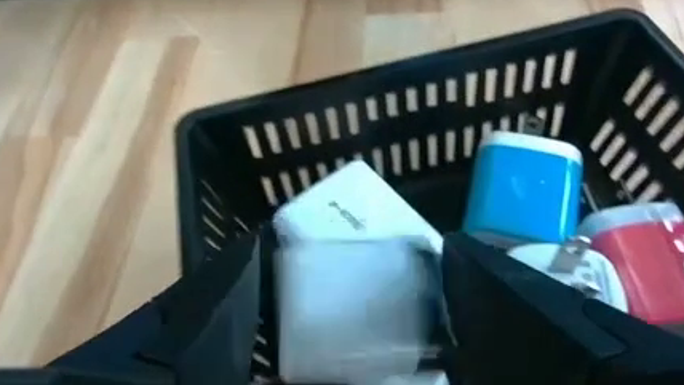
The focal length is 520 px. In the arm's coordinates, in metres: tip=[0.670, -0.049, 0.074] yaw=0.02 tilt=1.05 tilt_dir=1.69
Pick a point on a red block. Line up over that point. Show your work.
Red block: pixel (643, 261)
Where the gripper would land: (370, 304)
Error right in the picture ≈ 0.070 m
Error up in the picture ≈ 0.013 m
Picture right, in the arm's axes = (cos(yaw), sin(yaw)) = (cos(0.02), sin(0.02)) = (1.000, 0.020)
Picture up, in the arm's axes = (-sin(yaw), cos(yaw)) = (-0.020, 1.000)
Move = error right × picture right + error up × picture up = 0.070 × (1.000, 0.020) + 0.013 × (-0.020, 1.000) = (0.070, 0.014) m
Target = tip + move = (0.670, -0.049) + (0.070, 0.014) = (0.740, -0.035) m
Distance to move = √(0.070² + 0.014²) = 0.071 m
Lined up to begin with (within 0.02 m)? 0.071 ≥ 0.02, so no
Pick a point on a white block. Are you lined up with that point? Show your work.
White block: pixel (353, 296)
Where the gripper would land: (370, 304)
Error right in the picture ≈ -0.004 m
Error up in the picture ≈ 0.003 m
Picture right, in the arm's axes = (cos(yaw), sin(yaw)) = (cos(0.02), sin(0.02)) = (1.000, 0.020)
Picture up, in the arm's axes = (-sin(yaw), cos(yaw)) = (-0.020, 1.000)
Move = error right × picture right + error up × picture up = -0.004 × (1.000, 0.020) + 0.003 × (-0.020, 1.000) = (-0.004, 0.003) m
Target = tip + move = (0.670, -0.049) + (-0.004, 0.003) = (0.666, -0.046) m
Distance to move = √((-0.004)² + 0.003²) = 0.005 m
Lined up (within 0.02 m)? 0.005 < 0.02, so yes
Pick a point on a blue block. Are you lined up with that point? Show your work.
Blue block: pixel (521, 189)
Where the gripper would land: (370, 304)
Error right in the picture ≈ 0.046 m
Error up in the picture ≈ 0.038 m
Picture right, in the arm's axes = (cos(yaw), sin(yaw)) = (cos(0.02), sin(0.02)) = (1.000, 0.020)
Picture up, in the arm's axes = (-sin(yaw), cos(yaw)) = (-0.020, 1.000)
Move = error right × picture right + error up × picture up = 0.046 × (1.000, 0.020) + 0.038 × (-0.020, 1.000) = (0.045, 0.039) m
Target = tip + move = (0.670, -0.049) + (0.045, 0.039) = (0.715, -0.010) m
Distance to move = √(0.045² + 0.039²) = 0.060 m
Lined up (within 0.02 m)? 0.060 ≥ 0.02, so no
